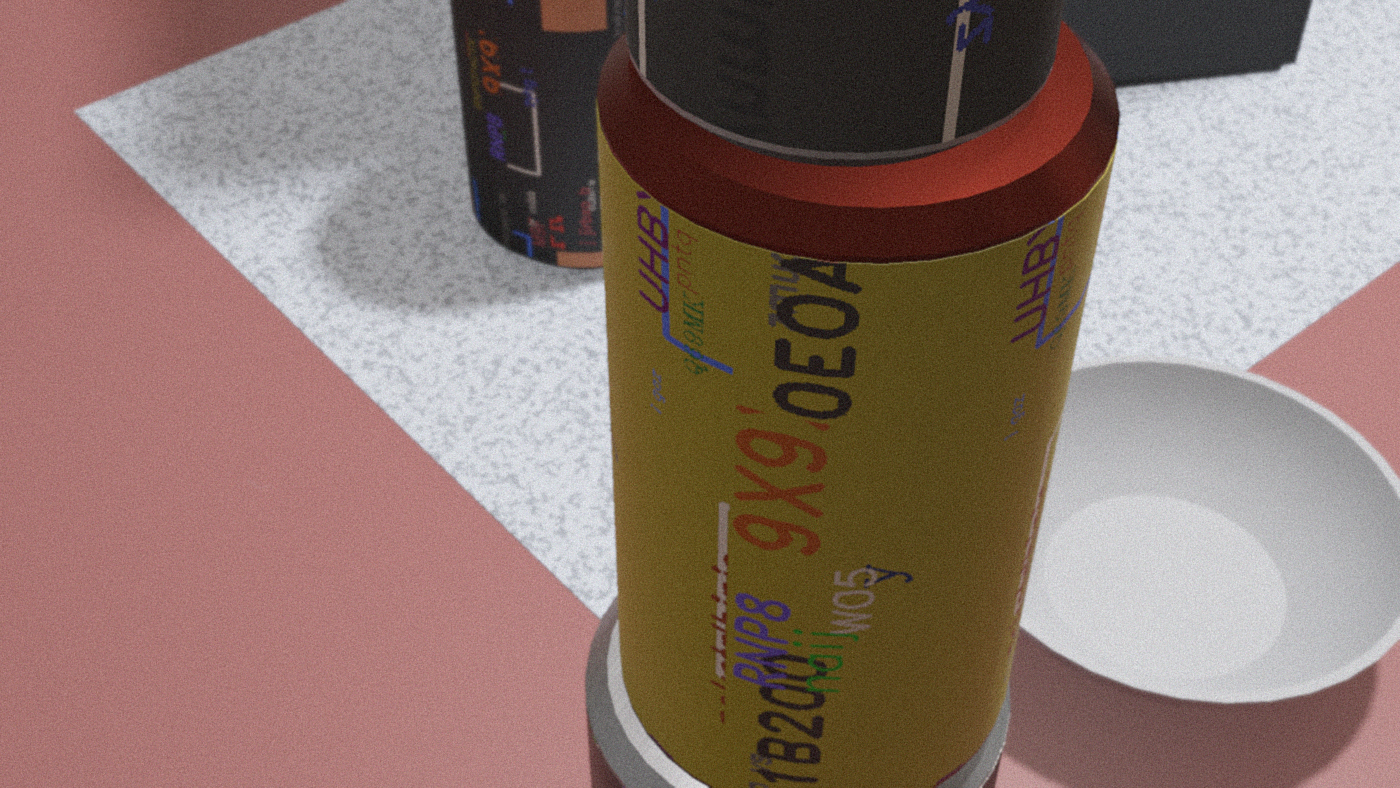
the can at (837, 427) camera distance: 0.222 meters.
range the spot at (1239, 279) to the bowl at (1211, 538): 0.126 meters.
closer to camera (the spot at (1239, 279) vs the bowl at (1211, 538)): The bowl at (1211, 538).
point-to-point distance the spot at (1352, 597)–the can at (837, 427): 0.314 meters.
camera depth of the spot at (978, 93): 0.201 meters.
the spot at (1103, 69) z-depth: 0.229 meters.
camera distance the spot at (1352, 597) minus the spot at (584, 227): -0.103 meters.
